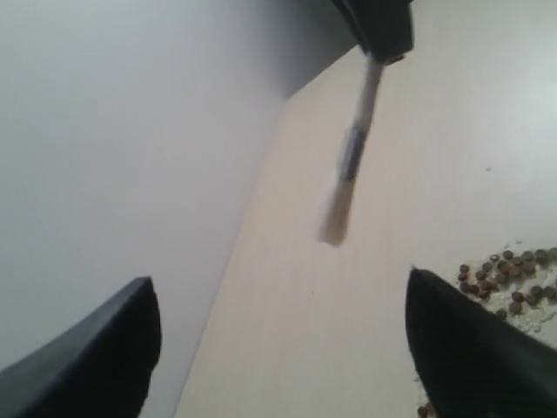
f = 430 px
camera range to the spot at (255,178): 87.3 cm
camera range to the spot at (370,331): 41.4 cm
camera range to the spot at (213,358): 60.7 cm
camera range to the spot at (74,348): 8.1 cm
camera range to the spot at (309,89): 98.7 cm
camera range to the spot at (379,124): 63.4 cm
